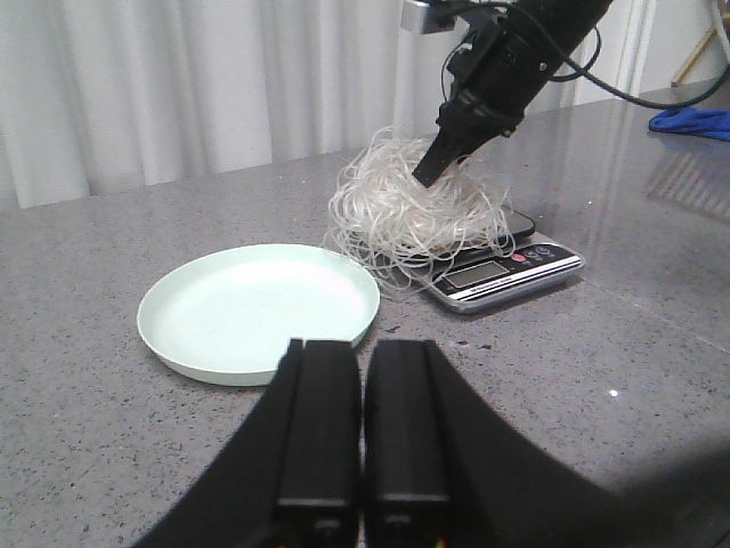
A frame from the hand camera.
pixel (229, 129) range from camera: 77.6 centimetres
pixel (444, 191) range from camera: 48.4 centimetres
pixel (600, 180) range from camera: 73.5 centimetres
pixel (582, 233) range from camera: 58.8 centimetres
